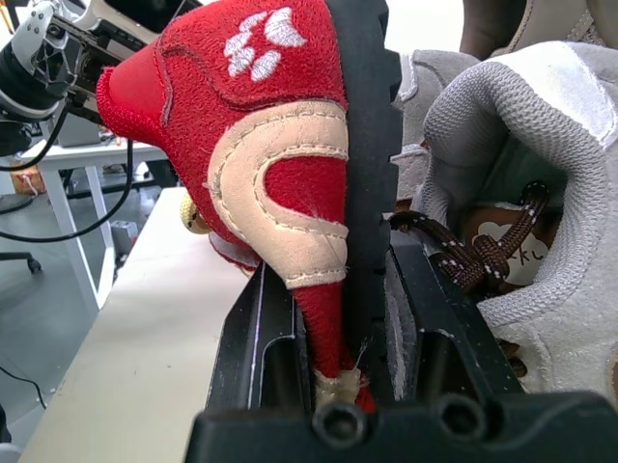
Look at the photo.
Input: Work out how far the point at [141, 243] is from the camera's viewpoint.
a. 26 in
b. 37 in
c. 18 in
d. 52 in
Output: c. 18 in
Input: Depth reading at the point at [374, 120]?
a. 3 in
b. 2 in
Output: a. 3 in
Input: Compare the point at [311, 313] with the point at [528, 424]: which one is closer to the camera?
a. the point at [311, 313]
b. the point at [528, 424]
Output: b. the point at [528, 424]
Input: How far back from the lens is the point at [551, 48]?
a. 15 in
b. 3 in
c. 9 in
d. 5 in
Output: b. 3 in
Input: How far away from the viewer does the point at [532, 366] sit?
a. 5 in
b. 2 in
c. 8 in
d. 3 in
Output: d. 3 in
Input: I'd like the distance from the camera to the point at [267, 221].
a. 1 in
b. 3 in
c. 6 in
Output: b. 3 in
